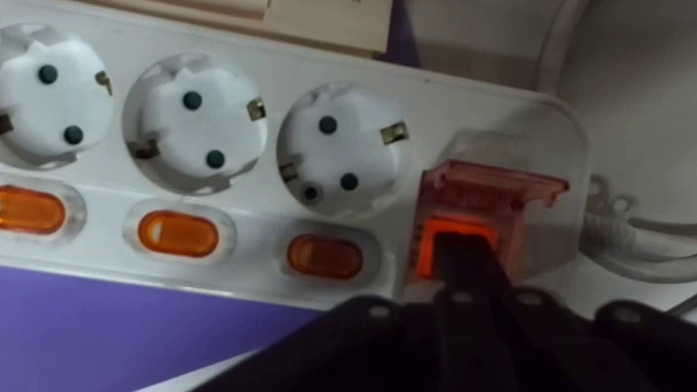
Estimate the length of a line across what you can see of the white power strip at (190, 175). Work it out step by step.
True size: about 7.3 cm
Endpoints: (170, 287), (217, 32)
Size in pixels = sqrt((217 - 170)^2 + (287 - 32)^2) = 259 px
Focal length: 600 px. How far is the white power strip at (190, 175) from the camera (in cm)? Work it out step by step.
Distance = focal length * true size / size in pixels = 600 * 7.3 / 259 = 16.9 cm
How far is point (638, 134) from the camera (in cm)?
22.6
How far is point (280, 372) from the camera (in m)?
0.101
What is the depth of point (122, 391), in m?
0.205
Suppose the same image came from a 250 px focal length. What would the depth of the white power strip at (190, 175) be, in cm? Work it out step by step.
Distance = focal length * true size / size in pixels = 250 * 7.3 / 259 = 7.0 cm
